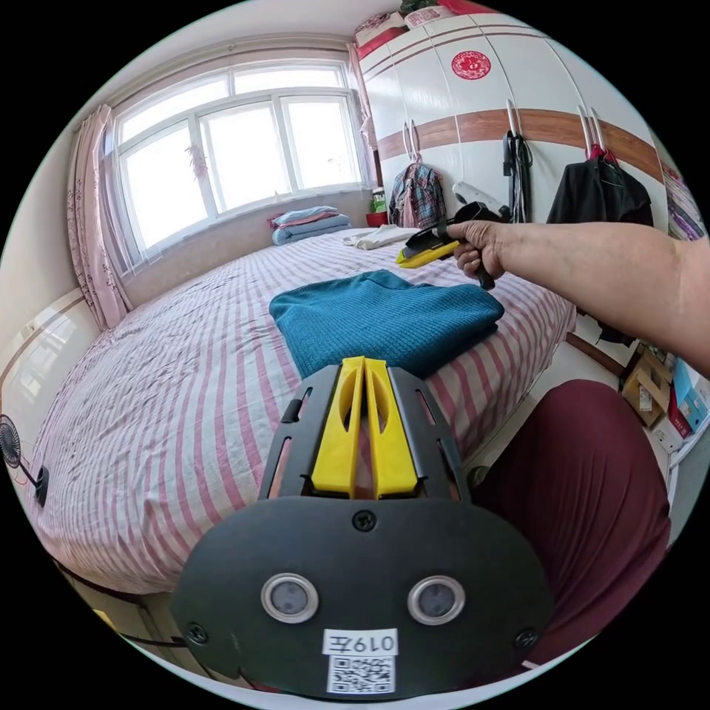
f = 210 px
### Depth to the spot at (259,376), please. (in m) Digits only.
0.306

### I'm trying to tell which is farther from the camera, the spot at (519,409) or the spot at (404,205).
spot at (404,205)

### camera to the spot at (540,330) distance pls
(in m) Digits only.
0.350

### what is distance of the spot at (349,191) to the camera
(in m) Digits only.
2.081

